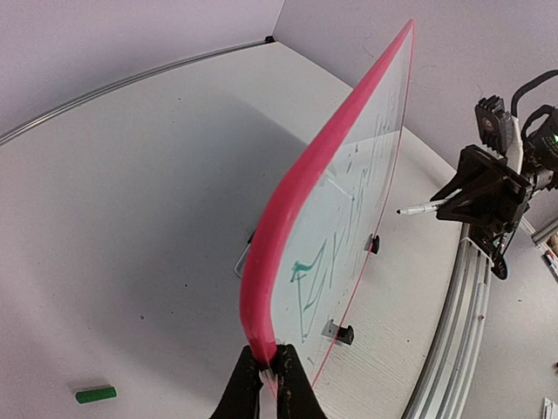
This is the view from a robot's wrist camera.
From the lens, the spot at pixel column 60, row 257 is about 289 mm away.
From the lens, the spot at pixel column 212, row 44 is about 695 mm away.
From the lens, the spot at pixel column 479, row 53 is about 552 mm away.
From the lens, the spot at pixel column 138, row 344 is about 269 mm away.
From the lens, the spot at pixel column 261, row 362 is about 77 mm away.
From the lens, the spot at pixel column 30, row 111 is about 392 mm away.
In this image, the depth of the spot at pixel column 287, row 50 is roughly 812 mm.
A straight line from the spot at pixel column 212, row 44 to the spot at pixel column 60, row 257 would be 636 mm long.
